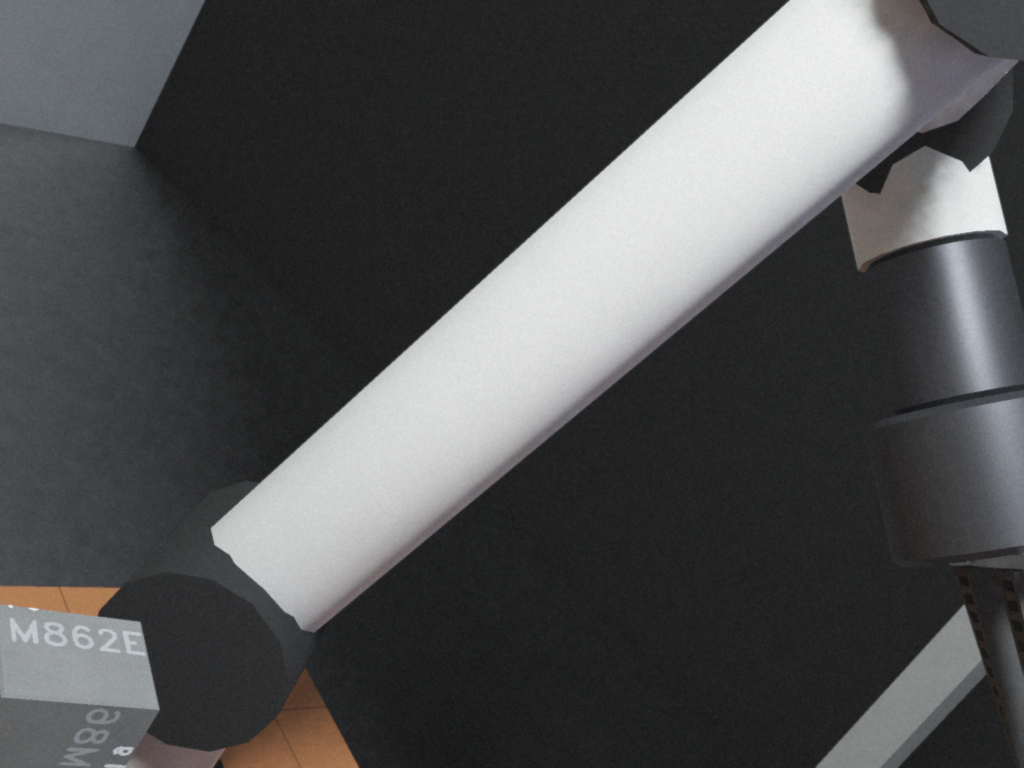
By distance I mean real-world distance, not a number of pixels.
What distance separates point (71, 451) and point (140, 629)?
2.039 metres

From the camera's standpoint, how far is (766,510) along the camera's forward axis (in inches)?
106.00

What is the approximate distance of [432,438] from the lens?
0.399 metres

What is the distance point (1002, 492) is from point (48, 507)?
1.968m

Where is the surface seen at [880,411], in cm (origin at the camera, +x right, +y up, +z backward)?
(80.2, -6.0, -255.2)

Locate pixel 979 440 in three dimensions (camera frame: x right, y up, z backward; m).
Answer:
(0.169, -0.020, -0.424)

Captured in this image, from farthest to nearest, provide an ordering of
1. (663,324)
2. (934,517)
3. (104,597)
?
(104,597) → (934,517) → (663,324)

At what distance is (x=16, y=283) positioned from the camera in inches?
105.19

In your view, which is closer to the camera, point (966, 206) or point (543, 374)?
point (543, 374)

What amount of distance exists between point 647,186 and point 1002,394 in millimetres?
162

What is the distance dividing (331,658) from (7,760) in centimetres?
190.5

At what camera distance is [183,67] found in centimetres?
362.6

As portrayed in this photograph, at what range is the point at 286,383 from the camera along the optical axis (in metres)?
2.992

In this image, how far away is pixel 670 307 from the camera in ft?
1.244

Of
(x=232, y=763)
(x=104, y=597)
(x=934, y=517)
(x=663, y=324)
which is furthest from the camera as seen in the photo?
(x=104, y=597)

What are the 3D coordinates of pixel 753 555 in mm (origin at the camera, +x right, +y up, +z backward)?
(559, -397, -2712)

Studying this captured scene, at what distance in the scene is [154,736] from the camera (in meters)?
0.441

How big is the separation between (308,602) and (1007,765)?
2.398m

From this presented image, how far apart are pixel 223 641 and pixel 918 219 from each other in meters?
0.304

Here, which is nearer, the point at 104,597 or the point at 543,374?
the point at 543,374

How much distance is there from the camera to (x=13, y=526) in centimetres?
201.2

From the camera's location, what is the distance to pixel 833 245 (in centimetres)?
259.4

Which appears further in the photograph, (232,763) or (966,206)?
(232,763)
